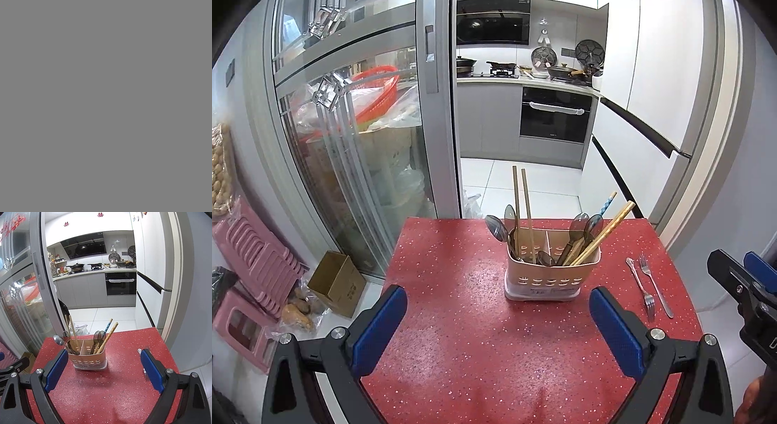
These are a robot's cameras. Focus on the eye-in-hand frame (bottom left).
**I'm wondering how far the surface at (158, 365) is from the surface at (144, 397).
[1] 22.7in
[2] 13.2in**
[2]

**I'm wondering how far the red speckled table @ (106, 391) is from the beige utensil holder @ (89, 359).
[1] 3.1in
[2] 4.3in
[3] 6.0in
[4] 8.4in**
[3]

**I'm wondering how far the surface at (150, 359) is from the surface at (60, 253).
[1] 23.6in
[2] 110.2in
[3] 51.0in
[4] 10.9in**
[2]

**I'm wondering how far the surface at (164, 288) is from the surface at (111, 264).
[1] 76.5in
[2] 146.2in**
[1]

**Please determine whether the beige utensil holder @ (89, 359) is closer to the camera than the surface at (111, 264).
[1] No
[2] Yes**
[2]

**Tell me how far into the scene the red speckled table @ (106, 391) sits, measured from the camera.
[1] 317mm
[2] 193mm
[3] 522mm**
[1]

